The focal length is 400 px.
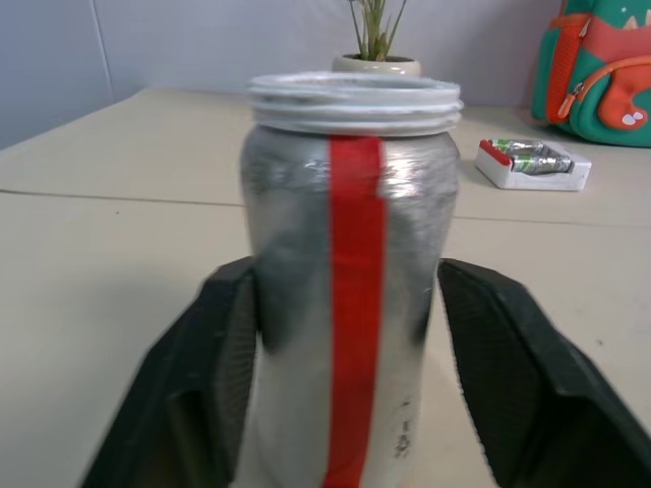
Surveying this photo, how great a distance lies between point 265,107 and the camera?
0.073 metres

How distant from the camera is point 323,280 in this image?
0.247ft

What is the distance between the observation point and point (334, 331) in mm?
78

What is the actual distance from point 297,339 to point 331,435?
0.081 ft

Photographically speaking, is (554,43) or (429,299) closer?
(429,299)

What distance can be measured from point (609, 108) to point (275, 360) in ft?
1.585

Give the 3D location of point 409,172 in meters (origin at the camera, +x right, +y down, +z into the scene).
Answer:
(0.015, -0.013, 0.071)

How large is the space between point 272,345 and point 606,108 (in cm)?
48.1

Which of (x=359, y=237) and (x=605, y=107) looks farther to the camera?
(x=605, y=107)

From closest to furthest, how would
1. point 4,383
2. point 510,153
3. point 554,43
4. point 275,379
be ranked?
1. point 275,379
2. point 4,383
3. point 510,153
4. point 554,43

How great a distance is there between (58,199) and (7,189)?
4.4 cm

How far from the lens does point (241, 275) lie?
0.083 m

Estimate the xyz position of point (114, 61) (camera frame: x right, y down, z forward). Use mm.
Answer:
(-331, -287, 616)

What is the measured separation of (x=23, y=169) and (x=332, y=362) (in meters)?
0.334

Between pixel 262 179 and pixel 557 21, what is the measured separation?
512mm

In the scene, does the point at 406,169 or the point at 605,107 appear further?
the point at 605,107

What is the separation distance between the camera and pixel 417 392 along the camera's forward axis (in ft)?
0.314

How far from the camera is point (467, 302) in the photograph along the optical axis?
3.22 inches

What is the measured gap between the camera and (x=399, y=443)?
95 millimetres

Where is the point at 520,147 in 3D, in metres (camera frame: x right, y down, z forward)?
(0.162, -0.082, 0.334)

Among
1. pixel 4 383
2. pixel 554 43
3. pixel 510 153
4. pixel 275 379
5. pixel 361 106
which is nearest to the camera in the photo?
pixel 361 106

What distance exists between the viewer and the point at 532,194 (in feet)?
1.005

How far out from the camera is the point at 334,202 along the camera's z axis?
0.070m
